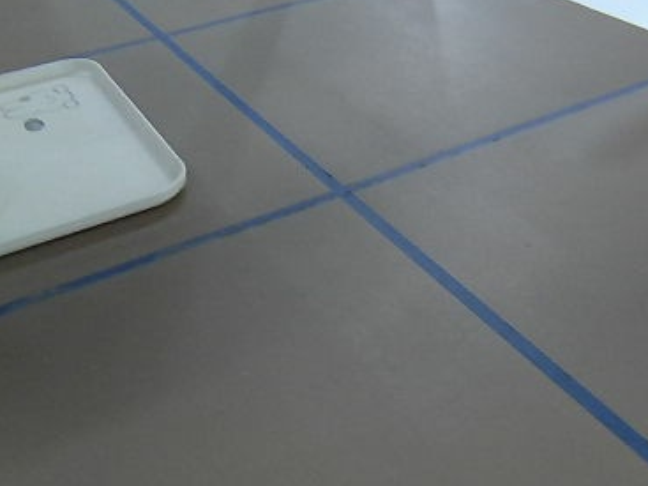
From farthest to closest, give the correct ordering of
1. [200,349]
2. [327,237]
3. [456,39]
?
1. [456,39]
2. [327,237]
3. [200,349]

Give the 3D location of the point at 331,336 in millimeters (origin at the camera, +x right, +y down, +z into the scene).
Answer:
(4, 54, 466)

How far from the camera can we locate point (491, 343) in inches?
17.59

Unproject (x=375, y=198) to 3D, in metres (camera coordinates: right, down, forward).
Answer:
(0.037, -0.032, 0.588)

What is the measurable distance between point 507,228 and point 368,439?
0.666 ft

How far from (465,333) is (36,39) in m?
0.669

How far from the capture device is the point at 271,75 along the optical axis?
31.27 inches

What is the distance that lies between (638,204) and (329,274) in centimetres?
21.9

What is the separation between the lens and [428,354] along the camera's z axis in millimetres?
444

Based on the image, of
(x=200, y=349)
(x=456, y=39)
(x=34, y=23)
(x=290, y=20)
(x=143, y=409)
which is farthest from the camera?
(x=34, y=23)

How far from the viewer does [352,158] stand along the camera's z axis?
64.2 centimetres

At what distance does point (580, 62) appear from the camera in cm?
75.4

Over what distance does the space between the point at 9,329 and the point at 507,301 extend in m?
0.298

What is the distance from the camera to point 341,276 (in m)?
0.514

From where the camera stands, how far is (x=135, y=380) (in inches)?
17.84

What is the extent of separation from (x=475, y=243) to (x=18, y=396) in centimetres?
28.7

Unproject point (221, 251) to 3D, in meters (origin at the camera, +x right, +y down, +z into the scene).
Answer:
(-0.067, 0.006, 0.551)

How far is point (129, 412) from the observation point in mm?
434

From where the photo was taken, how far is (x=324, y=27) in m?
0.887

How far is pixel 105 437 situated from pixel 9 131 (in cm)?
40.4

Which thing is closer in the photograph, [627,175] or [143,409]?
[143,409]

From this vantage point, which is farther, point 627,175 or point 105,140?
point 105,140

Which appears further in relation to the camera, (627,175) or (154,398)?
(627,175)
